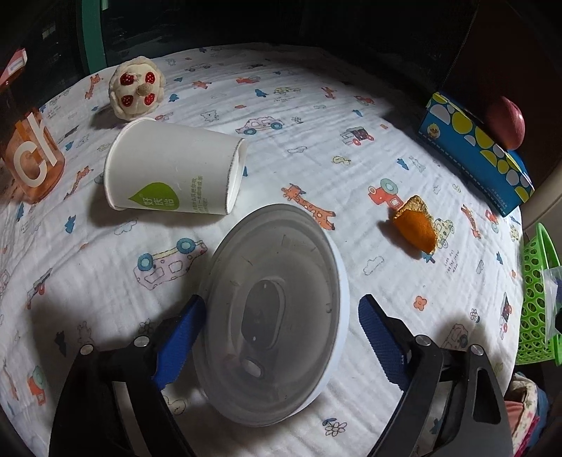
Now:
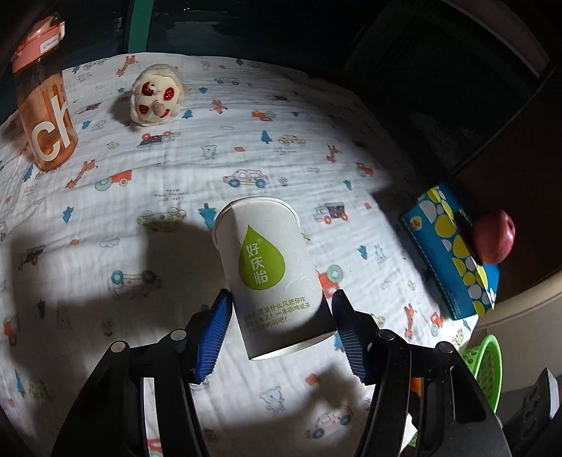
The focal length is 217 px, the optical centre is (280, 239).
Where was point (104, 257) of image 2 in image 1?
[124, 246]
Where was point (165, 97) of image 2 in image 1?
[147, 81]
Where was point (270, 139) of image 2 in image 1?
[265, 93]
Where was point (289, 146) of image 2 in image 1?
[286, 94]
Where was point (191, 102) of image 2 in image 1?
[171, 90]
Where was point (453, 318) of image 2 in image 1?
[503, 214]
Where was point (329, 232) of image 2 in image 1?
[365, 151]
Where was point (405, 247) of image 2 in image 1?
[434, 156]
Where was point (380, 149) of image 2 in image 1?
[368, 84]
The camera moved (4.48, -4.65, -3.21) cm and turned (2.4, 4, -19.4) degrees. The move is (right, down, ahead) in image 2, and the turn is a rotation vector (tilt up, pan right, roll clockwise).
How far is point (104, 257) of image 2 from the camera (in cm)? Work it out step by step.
In image 1: (124, 246)
Lens distortion: too large to triangulate
Depth by eye ≈ 15.3 cm
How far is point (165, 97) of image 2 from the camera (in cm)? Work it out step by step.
In image 1: (147, 81)
Lens distortion: too large to triangulate
Depth by eye ≈ 20.3 cm
